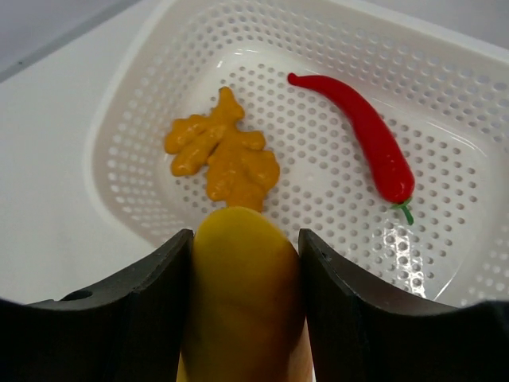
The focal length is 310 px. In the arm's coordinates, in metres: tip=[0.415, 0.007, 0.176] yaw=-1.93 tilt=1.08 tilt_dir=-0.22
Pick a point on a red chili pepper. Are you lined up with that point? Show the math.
Red chili pepper: pixel (393, 177)
Going straight down, the gripper lands at: (246, 235)
Offset right in the picture ≈ 0.090 m
Offset up in the picture ≈ 0.053 m
Picture right, in the arm's axes = (cos(yaw), sin(yaw)) = (cos(-1.93), sin(-1.93)) = (-0.352, -0.936)
Picture up, in the arm's axes = (-sin(yaw), cos(yaw)) = (0.936, -0.352)
Move = offset right × picture right + offset up × picture up = 0.090 × (-0.352, -0.936) + 0.053 × (0.936, -0.352) = (0.018, -0.103) m
Goal = tip + move = (0.415, 0.007) + (0.018, -0.103) = (0.433, -0.096) m
Distance to move = √(0.018² + (-0.103)²) = 0.105 m
Lined up (within 0.02 m)? 0.105 ≥ 0.02, so no
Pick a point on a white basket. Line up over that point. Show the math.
White basket: pixel (437, 89)
Going straight down, the gripper lands at: (246, 235)
Offset right in the picture ≈ 0.127 m
Offset up in the picture ≈ 0.120 m
Picture right, in the arm's axes = (cos(yaw), sin(yaw)) = (cos(-1.93), sin(-1.93)) = (-0.352, -0.936)
Picture up, in the arm's axes = (-sin(yaw), cos(yaw)) = (0.936, -0.352)
Move = offset right × picture right + offset up × picture up = 0.127 × (-0.352, -0.936) + 0.120 × (0.936, -0.352) = (0.068, -0.161) m
Goal = tip + move = (0.415, 0.007) + (0.068, -0.161) = (0.483, -0.154) m
Distance to move = √(0.068² + (-0.161)²) = 0.175 m
Lined up before the move (within 0.02 m)? 0.175 ≥ 0.02, so no
